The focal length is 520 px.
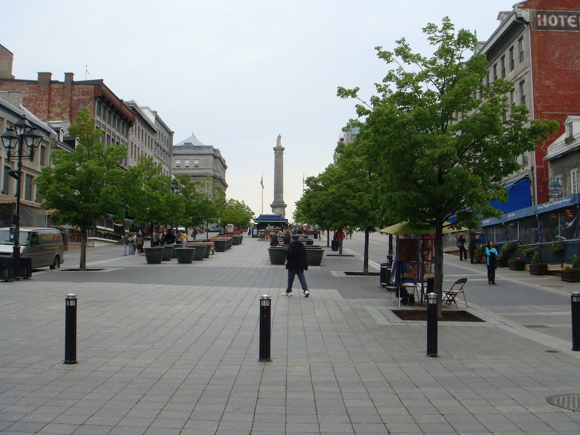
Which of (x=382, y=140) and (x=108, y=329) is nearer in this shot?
(x=108, y=329)

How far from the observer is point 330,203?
25141 millimetres

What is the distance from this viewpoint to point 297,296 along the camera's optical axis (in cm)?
1488

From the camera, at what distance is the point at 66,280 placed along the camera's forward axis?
1805cm

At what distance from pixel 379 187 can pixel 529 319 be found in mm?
4475

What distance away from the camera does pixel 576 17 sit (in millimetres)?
34469

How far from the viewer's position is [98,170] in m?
20.8

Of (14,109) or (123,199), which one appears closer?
(123,199)

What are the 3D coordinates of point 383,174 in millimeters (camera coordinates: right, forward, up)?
(2200, 12227, 1015)

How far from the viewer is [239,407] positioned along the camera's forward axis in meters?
5.41

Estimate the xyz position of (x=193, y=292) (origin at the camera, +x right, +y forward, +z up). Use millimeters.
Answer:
(-2790, 15039, -2170)

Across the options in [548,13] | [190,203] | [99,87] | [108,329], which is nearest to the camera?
[108,329]

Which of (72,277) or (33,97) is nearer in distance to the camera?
(72,277)

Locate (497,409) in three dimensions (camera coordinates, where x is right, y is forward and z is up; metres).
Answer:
(2.17, 5.44, -2.01)

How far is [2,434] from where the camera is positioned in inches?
180

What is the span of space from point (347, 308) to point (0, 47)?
159 ft

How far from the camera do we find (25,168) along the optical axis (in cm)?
3678

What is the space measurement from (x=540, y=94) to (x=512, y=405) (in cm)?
3255

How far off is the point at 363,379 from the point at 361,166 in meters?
14.7

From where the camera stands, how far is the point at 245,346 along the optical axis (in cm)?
835

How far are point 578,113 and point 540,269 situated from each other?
16909 mm

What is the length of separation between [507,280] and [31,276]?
18.0 m

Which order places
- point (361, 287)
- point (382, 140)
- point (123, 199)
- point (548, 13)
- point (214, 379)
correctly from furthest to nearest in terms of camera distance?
point (548, 13), point (123, 199), point (361, 287), point (382, 140), point (214, 379)
